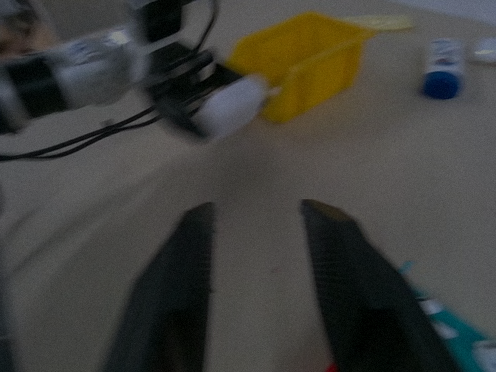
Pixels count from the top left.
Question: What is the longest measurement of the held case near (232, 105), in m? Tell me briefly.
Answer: 0.061 m.

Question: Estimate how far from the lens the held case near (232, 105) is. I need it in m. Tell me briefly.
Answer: Estimated at 0.222 m.

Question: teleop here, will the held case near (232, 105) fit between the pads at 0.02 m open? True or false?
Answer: false

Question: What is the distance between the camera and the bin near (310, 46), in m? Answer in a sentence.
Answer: That's 0.476 m.

